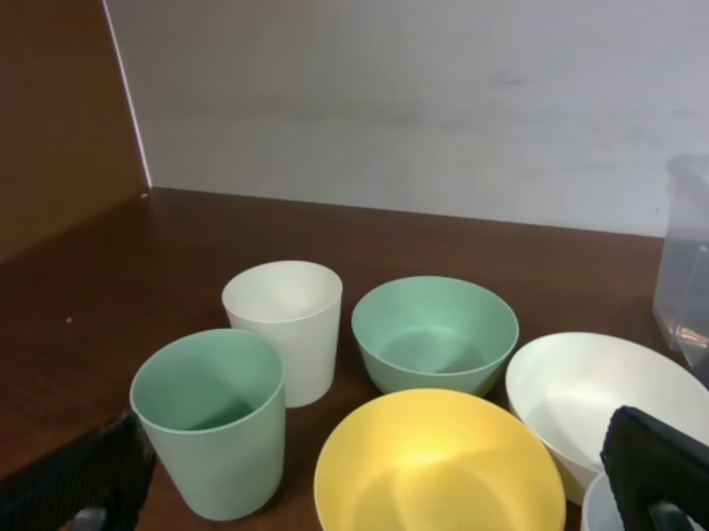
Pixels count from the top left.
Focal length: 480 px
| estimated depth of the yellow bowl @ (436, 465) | 11.2 inches |
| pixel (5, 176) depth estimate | 21.8 inches |
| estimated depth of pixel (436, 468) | 11.2 inches |
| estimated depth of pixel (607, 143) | 20.8 inches |
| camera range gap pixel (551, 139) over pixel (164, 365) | 11.0 inches |
